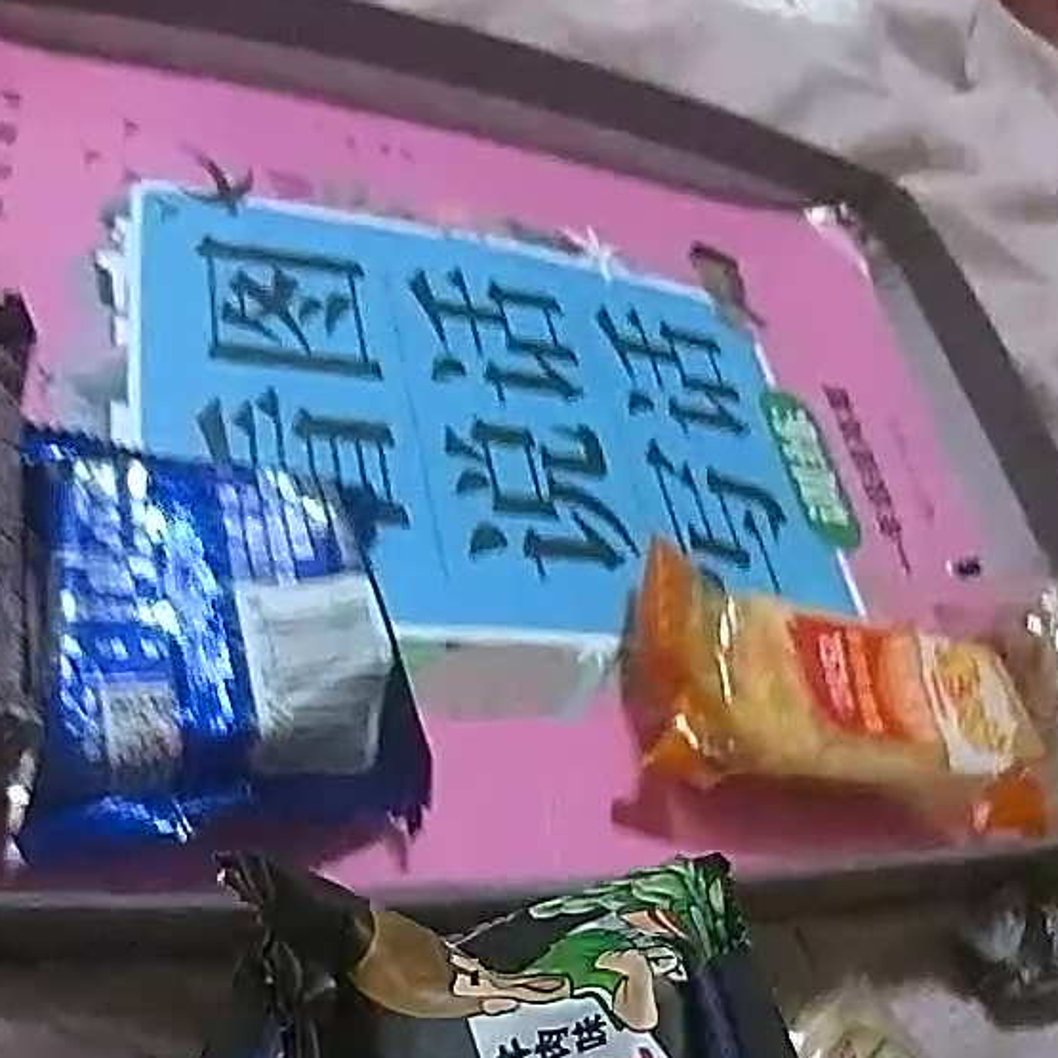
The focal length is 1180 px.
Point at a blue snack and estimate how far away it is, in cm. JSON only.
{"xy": [214, 656], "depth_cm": 16.2}
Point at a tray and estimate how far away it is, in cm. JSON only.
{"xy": [521, 296], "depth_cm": 27.1}
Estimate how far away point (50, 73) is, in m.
0.237
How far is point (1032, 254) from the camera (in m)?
0.402
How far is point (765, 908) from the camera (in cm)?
20.0
